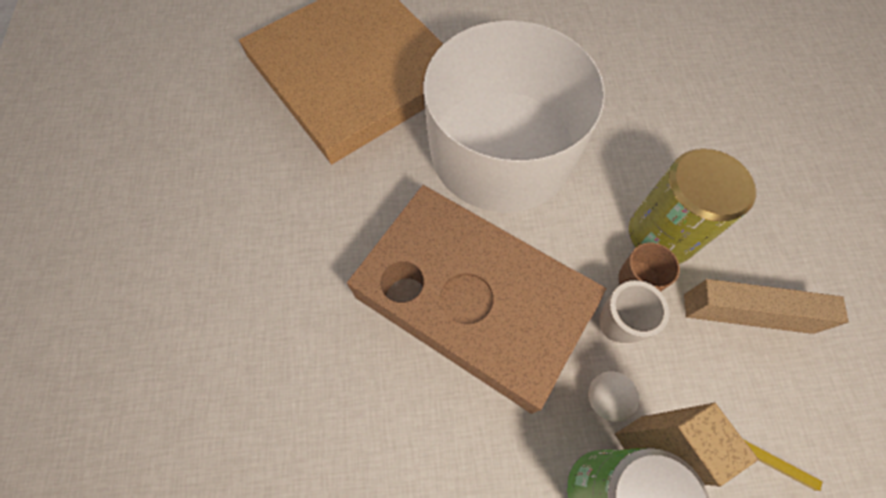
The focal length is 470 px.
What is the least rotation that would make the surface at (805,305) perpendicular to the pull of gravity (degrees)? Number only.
0
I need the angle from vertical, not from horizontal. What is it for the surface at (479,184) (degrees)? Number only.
2
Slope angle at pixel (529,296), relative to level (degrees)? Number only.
0
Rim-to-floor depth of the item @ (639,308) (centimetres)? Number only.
5.5
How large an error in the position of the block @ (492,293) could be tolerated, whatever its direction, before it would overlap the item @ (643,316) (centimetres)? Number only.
0.5
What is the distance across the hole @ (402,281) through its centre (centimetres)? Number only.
4.1
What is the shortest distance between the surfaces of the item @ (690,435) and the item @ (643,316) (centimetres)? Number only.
6.0
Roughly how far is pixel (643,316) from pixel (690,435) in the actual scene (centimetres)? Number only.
15.5
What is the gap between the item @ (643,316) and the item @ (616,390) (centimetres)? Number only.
2.8
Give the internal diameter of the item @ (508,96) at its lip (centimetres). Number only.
17.2
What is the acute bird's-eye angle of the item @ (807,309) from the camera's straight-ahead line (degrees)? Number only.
81
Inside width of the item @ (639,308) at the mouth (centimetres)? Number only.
4.2
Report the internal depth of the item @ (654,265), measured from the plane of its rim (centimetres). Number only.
4.1
